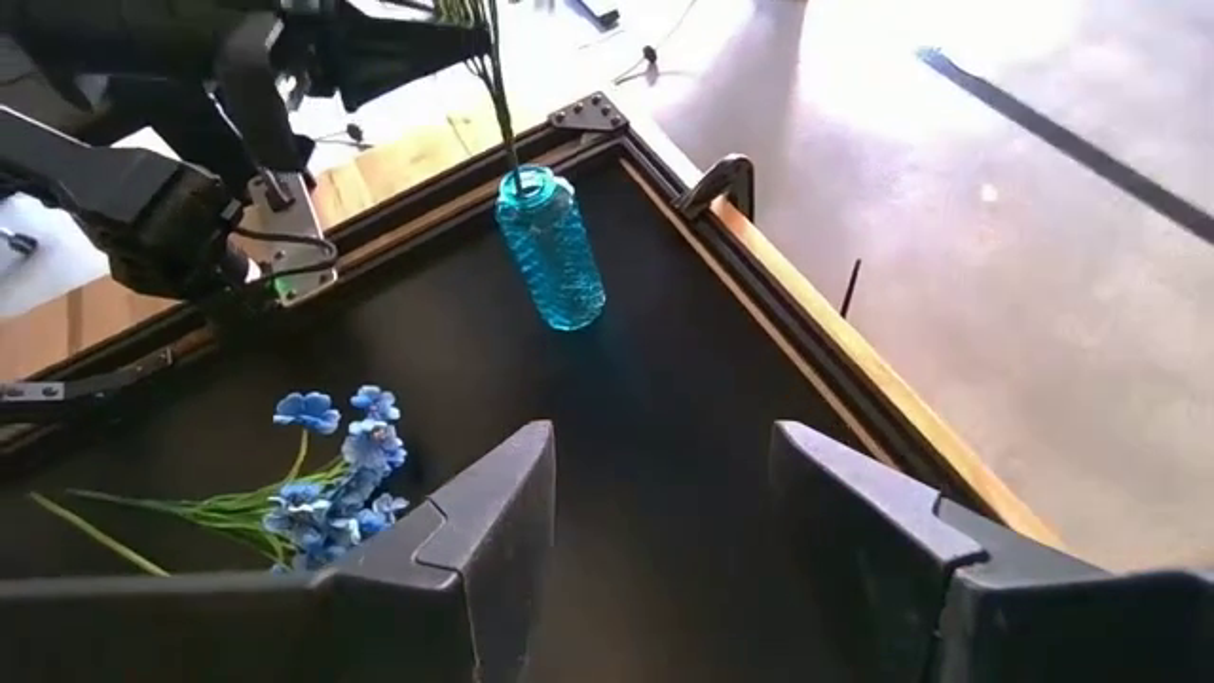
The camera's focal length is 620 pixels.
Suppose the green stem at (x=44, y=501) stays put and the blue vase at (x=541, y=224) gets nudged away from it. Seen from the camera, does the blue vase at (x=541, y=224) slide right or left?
right

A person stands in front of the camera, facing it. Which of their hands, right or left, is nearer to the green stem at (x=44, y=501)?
right

